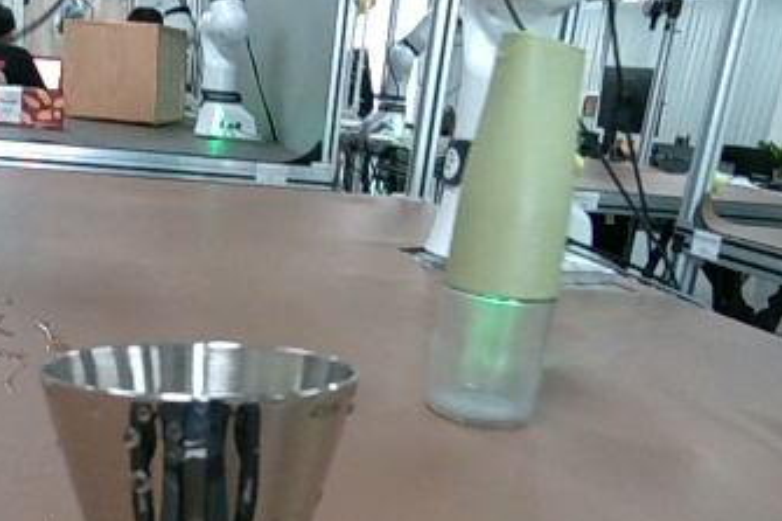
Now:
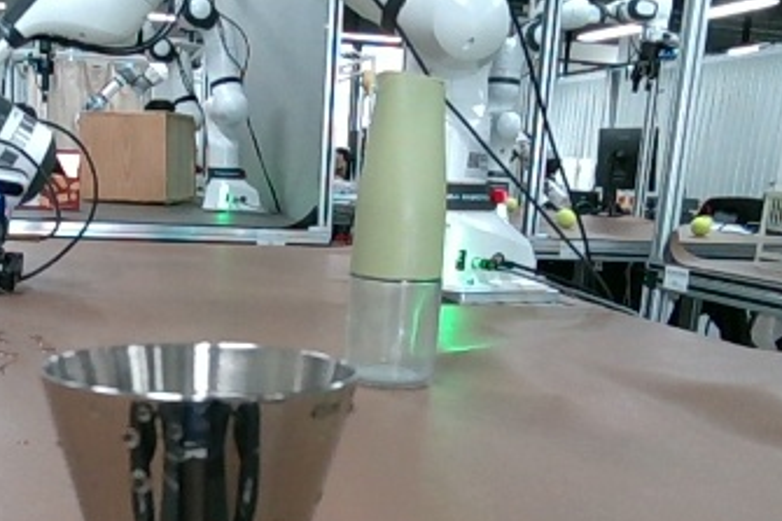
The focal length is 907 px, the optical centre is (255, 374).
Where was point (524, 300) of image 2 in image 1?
[577, 281]
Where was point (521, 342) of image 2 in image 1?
[603, 349]
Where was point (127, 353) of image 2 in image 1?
moved
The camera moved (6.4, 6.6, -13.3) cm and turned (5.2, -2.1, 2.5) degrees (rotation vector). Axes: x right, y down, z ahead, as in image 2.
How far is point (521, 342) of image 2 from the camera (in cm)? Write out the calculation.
Match in image 1: (603, 349)
Lens distortion: small
With the camera's turn undone = (603, 349) rotated by (-5.2, 2.1, -2.5) degrees = (642, 415)
Disparity in x = 642 - 521 = 121 px
Pixels from centre = 642 - 255 = 387 px
Depth = (focal length * move right - pixels from centre * move ahead) / disparity = (907 * 6.4 - 387 * (-13.3)) / 121 = (5804.8 - (-5147.1)) / 121 = 10951.9 / 121 = 90.5 cm
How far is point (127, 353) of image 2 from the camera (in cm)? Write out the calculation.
Match in image 1: it moved, so can't triangulate
Depth ≈ 14.9 cm
